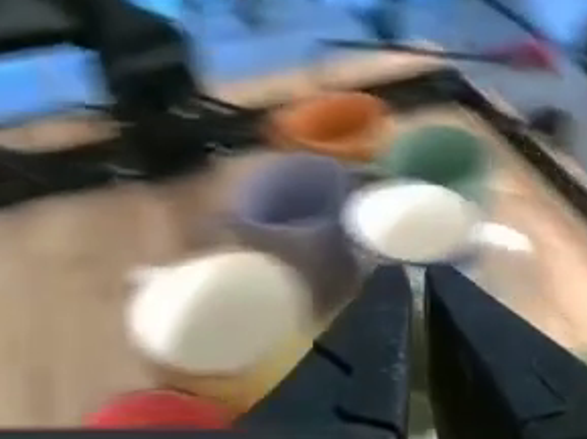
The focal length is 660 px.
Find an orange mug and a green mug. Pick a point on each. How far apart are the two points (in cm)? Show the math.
Orange mug: at (334, 124), depth ≈ 57.3 cm
Green mug: at (437, 155), depth ≈ 52.7 cm
Difference in the image plane ≈ 8.9 cm
Depth difference = 57.3 − 52.7 = 4.6 cm
Straight-line distance = √(difference in the image plane² + depth difference²) = √(8.9² + 4.6²) = 10.0 cm
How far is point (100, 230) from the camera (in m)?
0.657
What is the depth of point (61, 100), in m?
0.867
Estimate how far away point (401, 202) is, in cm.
44.1
